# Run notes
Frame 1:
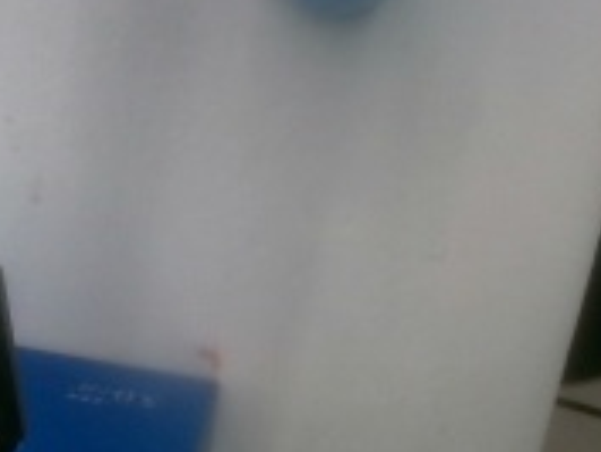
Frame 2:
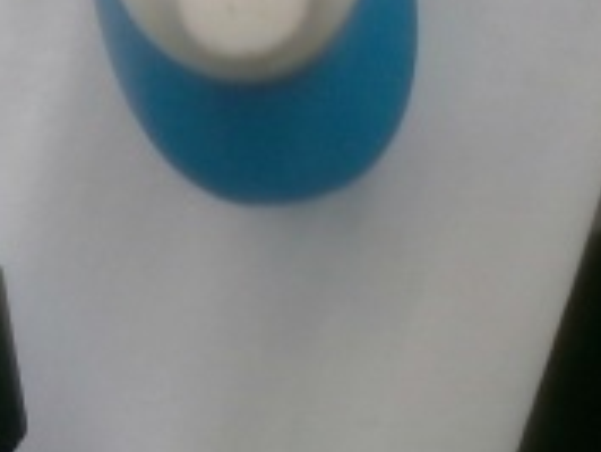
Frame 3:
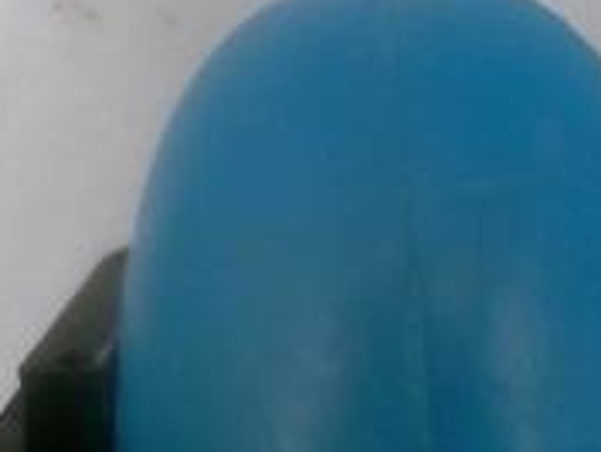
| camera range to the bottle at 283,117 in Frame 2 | 0.112 m |
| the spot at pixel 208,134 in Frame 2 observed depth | 0.116 m |
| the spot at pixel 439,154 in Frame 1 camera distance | 0.282 m |
